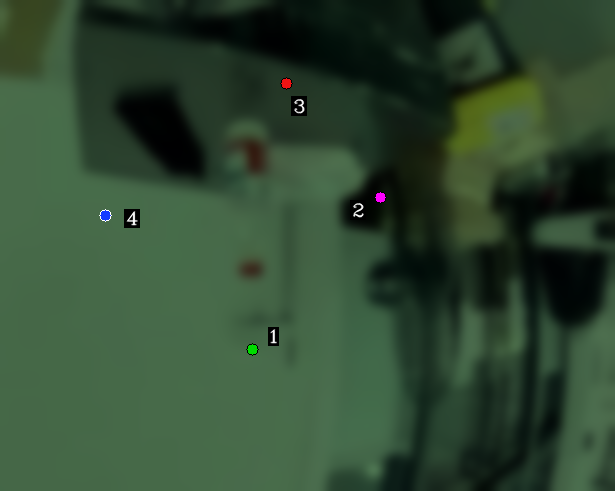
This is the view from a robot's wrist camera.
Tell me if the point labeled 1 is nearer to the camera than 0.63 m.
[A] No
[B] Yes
A
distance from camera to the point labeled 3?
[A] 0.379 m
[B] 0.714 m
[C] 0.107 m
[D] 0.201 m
A
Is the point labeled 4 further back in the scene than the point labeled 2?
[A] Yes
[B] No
B
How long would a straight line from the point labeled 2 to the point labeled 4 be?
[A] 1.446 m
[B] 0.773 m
A
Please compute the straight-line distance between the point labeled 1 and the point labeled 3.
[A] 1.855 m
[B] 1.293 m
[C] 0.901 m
C
